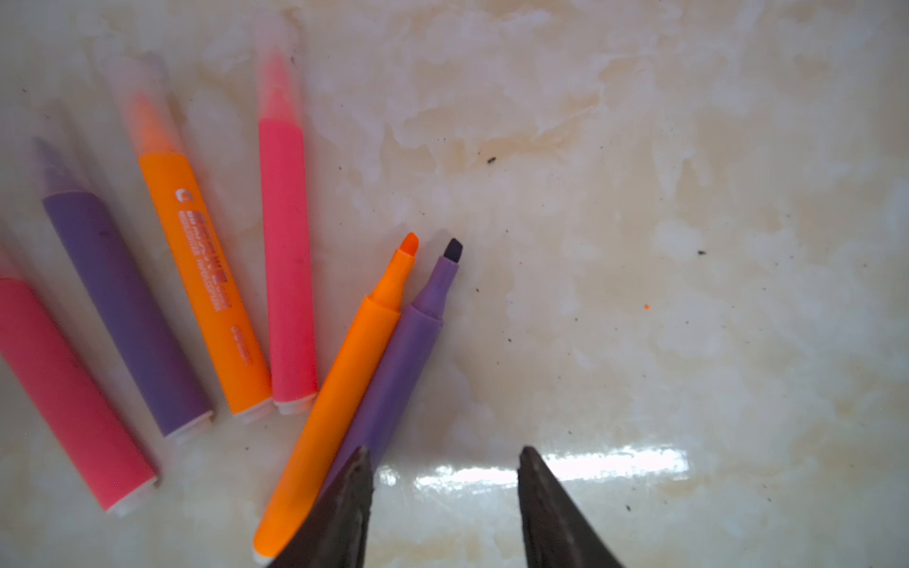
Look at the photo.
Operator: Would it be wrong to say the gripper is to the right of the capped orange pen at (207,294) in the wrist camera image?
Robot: no
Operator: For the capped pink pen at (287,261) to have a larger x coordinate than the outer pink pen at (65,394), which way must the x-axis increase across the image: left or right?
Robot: right
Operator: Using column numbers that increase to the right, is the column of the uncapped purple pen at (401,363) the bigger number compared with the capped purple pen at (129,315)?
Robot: yes
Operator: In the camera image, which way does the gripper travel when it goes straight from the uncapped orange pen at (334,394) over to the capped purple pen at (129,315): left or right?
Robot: left
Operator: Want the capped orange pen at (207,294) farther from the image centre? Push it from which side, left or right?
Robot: right
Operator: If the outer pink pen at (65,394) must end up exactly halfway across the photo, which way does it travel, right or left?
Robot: right
